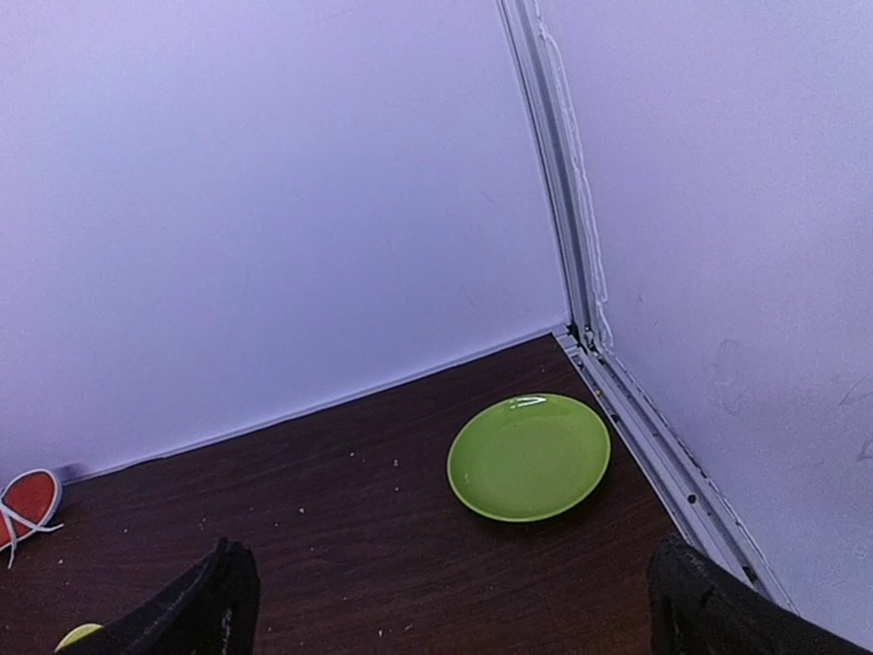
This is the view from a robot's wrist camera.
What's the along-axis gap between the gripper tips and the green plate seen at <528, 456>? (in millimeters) Around 261 mm
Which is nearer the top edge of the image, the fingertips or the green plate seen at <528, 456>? The green plate seen at <528, 456>
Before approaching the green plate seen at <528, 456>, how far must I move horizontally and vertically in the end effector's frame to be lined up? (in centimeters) 7.5 cm right / 18.5 cm down
